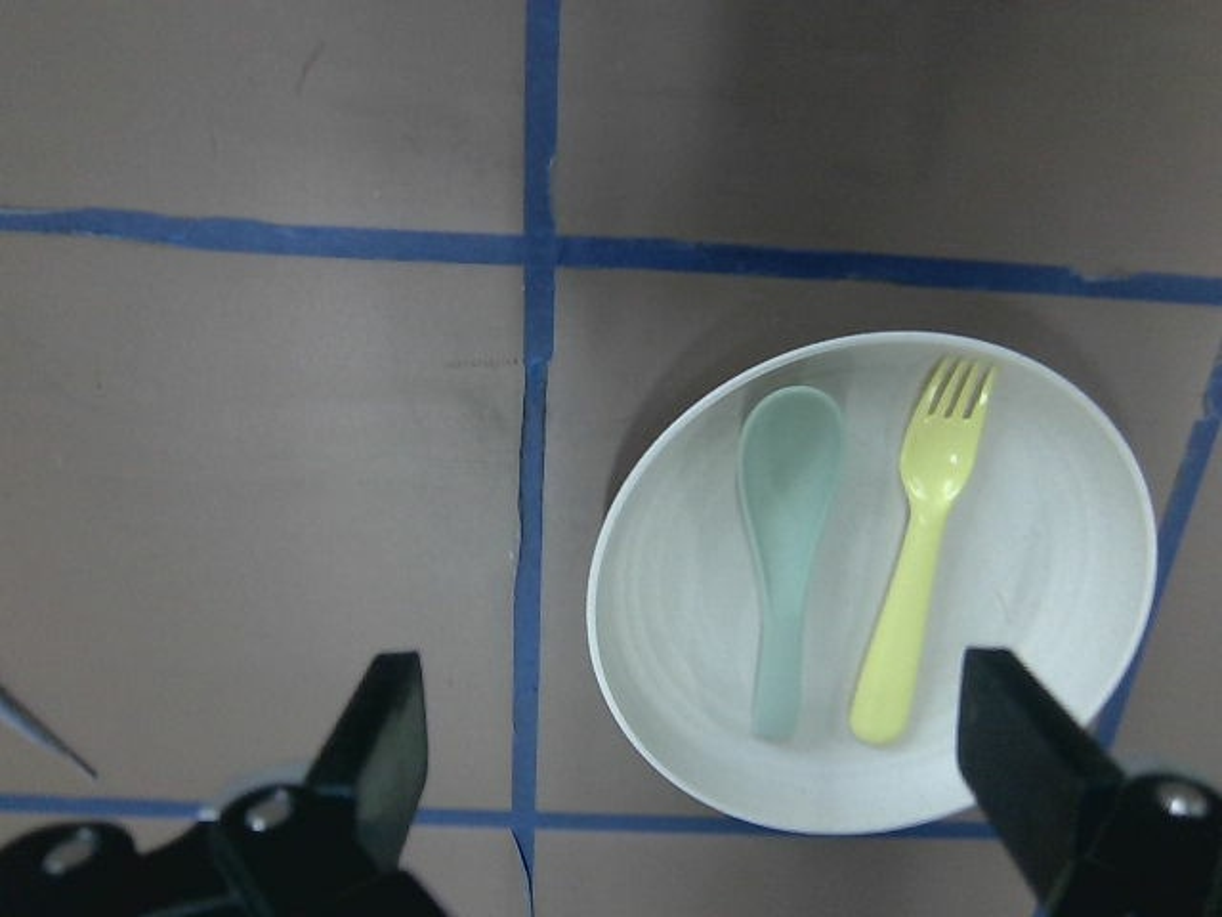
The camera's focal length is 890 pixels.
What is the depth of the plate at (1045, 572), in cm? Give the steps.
True size ~ 19.5 cm
Opposite edges: (634, 746), (1101, 411)
Size in pixels = sqrt((1101 - 634)**2 + (746 - 411)**2) = 575 px
Depth = focal length * true size / size in pixels = 890 * 19.5 / 575 = 30.2 cm
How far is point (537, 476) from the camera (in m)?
0.31
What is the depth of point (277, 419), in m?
0.30
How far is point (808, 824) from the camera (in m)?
0.34
